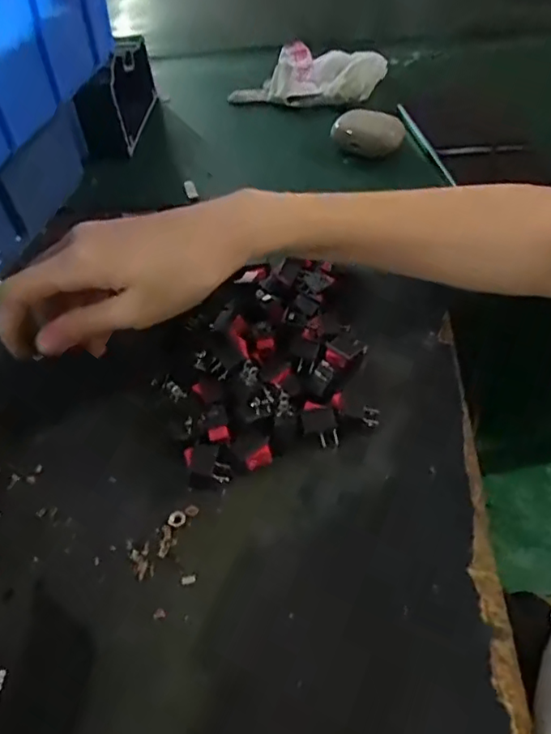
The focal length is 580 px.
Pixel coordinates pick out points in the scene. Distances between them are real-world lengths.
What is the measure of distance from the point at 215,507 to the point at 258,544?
0.03 metres

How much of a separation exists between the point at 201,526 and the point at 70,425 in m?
0.11

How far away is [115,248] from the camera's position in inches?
11.31

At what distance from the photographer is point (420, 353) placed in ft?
1.14

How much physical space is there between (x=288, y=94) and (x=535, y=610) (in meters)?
0.48

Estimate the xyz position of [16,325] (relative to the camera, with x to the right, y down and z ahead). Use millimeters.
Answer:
(-133, -21, 299)

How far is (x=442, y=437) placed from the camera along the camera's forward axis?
312mm

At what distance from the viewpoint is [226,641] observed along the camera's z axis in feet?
0.85

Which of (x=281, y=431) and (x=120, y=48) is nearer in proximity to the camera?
(x=281, y=431)

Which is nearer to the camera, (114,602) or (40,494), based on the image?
(114,602)

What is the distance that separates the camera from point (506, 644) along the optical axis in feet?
0.81

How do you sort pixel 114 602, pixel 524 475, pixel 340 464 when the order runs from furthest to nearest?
pixel 524 475 → pixel 340 464 → pixel 114 602

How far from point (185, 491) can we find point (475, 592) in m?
0.15

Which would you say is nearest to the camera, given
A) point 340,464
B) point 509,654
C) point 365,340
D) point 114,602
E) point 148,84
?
point 509,654

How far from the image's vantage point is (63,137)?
46.0 centimetres

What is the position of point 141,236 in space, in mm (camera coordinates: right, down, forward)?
(-67, -65, 290)

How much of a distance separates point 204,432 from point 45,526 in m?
0.09

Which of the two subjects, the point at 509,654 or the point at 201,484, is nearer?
the point at 509,654

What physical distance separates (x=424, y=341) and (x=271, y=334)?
0.09 m

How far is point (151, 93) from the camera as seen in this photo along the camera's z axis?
1.838 feet

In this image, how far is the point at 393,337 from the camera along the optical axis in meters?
0.36

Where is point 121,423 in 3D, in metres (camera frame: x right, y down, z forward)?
(-0.089, 0.032, 0.335)

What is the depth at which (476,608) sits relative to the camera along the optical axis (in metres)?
0.26
